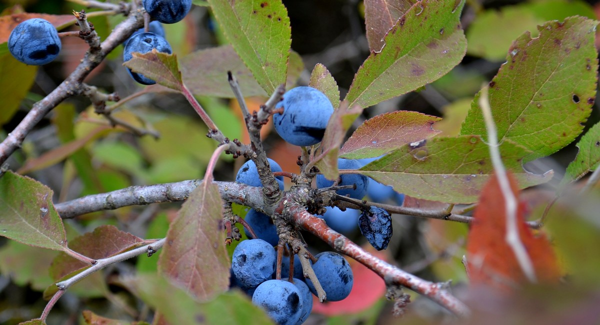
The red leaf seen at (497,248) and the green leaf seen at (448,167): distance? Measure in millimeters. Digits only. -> 39
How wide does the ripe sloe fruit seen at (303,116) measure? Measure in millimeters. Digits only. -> 12
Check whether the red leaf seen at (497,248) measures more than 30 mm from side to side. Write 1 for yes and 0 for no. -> 0
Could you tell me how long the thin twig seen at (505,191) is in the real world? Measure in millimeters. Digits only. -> 31
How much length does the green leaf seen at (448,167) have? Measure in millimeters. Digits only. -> 42
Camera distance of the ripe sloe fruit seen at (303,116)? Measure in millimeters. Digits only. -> 139
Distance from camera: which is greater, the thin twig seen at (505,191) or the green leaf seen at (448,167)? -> green leaf
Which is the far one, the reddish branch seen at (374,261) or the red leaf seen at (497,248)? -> reddish branch
